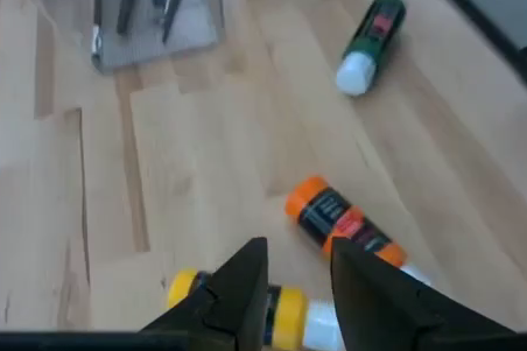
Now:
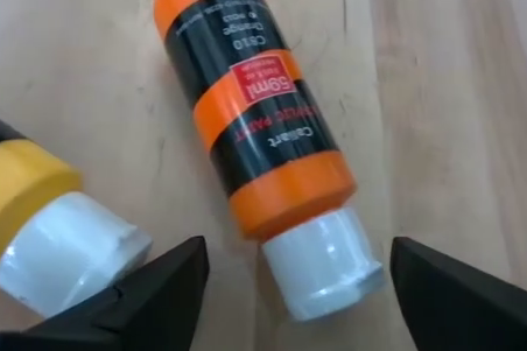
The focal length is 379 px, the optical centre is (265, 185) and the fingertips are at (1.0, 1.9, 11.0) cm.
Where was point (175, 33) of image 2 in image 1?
[302, 219]
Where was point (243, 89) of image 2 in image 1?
[342, 233]
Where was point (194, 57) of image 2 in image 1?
[315, 227]
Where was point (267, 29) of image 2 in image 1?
[340, 202]
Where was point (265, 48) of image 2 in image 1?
[343, 211]
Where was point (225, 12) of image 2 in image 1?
[320, 205]
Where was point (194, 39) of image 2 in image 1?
[312, 219]
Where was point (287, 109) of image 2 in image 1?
[364, 233]
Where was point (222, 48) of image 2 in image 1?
[326, 220]
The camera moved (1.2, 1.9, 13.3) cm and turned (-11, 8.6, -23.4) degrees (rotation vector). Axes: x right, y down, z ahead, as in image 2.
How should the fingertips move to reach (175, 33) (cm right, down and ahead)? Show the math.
Match in image 1: (302, 219)
Lens distortion: small
Corrected for the turn = (302, 219) rotated by (11, -8.6, 23.4) degrees = (245, 148)
Shift in y = 148 - 33 = 115 px
Pixels from centre = 148 - 185 = -37 px
Depth = (focal length * move down - pixels from centre * move ahead) / shift = (379 * 1.9 - (-37) * 13.3) / 115 = (720.1 - (-492.1)) / 115 = 1212.2 / 115 = 10.5 cm
Right of the camera = (x - centre x) * depth / focal length = (175 - 265) * 10.5 / 379 = -2.5 cm
Down from the camera = (y - centre y) * depth / focal length = (33 - 185) * 10.5 / 379 = -4.2 cm
Offset = (right, down, depth) - fingertips = (-2.5, -4.2, 10.5) - (1.0, 1.9, 11.0) = (-3.5, -6.1, -0.5) cm
Between the fingers? no
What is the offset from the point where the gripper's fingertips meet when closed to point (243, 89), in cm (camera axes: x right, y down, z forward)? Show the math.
Match in image 1: (342, 233)
Lens distortion: small
Corrected for the turn = (342, 233) rotated by (11, -8.6, 23.4) degrees = (275, 176)
Shift in y = 176 - 89 = 87 px
Pixels from centre = 176 - 185 = -9 px
Depth = (focal length * move down - pixels from centre * move ahead) / shift = (379 * 1.9 - (-9) * 13.3) / 87 = (720.1 - (-119.7)) / 87 = 839.8 / 87 = 9.7 cm
Right of the camera = (x - centre x) * depth / focal length = (243 - 265) * 9.7 / 379 = -0.6 cm
Down from the camera = (y - centre y) * depth / focal length = (89 - 185) * 9.7 / 379 = -2.5 cm
Offset = (right, down, depth) - fingertips = (-0.6, -2.5, 9.7) - (1.0, 1.9, 11.0) = (-1.6, -4.4, -1.3) cm
Between the fingers? no
